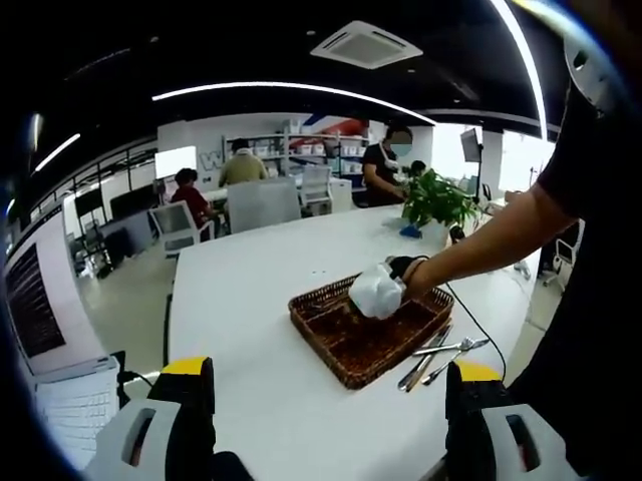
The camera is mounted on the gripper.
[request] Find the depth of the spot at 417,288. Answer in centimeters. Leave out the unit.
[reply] 36.9
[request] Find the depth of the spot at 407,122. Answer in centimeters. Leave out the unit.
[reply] 530.7
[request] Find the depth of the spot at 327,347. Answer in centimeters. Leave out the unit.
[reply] 41.3
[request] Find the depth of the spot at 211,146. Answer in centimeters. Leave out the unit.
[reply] 402.7
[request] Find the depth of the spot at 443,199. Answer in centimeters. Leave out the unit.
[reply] 75.5
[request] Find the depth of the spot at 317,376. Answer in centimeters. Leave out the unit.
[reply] 35.4
